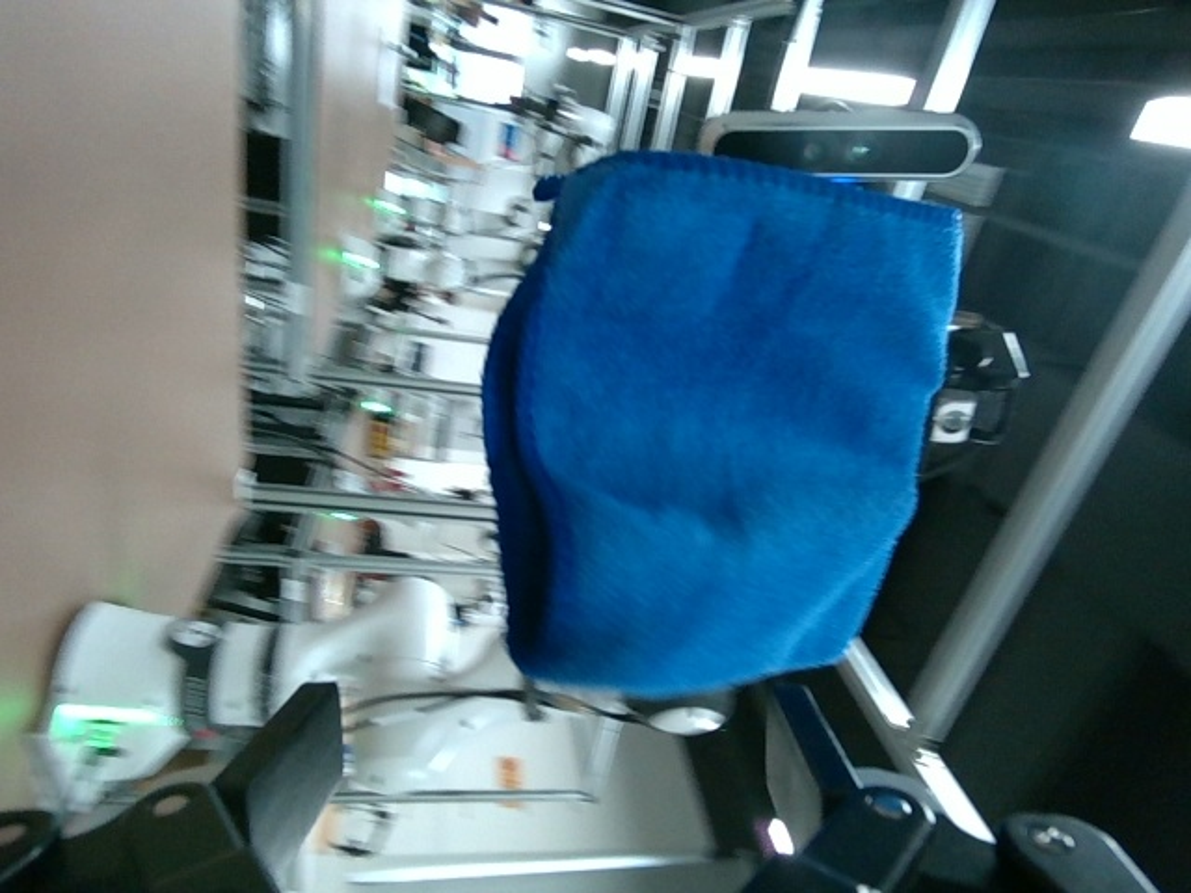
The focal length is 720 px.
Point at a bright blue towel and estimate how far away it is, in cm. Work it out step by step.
Position in the image: (713, 373)
Edges: (659, 694), (750, 162)
Size in pixels = √((750 − 659)² + (694 − 162)²) = 540 px
Physical size ≈ 11.0 cm
Distance = focal length × physical size / size in pixels = 720 × 11.0 / 540 = 14.7 cm
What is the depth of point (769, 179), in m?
0.14
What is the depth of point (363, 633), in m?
0.84
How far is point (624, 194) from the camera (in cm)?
13.8
